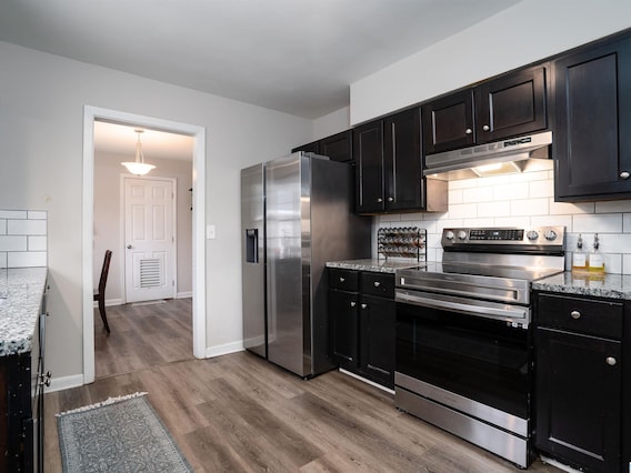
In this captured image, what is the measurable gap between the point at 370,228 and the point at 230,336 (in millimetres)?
1713

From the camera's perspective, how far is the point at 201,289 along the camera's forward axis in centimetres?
328

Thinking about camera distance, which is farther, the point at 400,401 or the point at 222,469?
the point at 400,401

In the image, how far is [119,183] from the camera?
18.5ft

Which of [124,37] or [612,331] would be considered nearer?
[612,331]

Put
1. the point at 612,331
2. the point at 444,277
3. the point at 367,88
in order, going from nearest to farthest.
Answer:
the point at 612,331 < the point at 444,277 < the point at 367,88

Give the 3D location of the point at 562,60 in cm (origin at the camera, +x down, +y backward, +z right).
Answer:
(-94, -195, 132)

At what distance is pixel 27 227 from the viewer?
246 cm

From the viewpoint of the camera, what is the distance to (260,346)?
128 inches

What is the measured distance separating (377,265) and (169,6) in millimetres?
2119

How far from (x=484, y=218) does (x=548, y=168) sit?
490 mm

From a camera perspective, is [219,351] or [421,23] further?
[219,351]

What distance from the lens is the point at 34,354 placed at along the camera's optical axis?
1036 mm

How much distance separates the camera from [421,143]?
8.54ft

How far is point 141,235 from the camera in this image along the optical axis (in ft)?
19.2

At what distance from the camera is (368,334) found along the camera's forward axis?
8.63ft

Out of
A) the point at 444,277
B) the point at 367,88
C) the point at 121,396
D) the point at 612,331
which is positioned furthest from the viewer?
the point at 367,88

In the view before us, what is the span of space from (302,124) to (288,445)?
3.27 metres

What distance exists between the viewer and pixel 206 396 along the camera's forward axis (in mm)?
2489

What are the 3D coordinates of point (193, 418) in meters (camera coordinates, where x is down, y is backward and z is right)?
(1.14, -2.20, -0.76)

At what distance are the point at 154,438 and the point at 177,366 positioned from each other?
1.11 metres

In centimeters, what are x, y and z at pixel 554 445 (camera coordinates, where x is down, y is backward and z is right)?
(98, -172, 112)

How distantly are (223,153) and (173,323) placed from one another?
2.36 metres
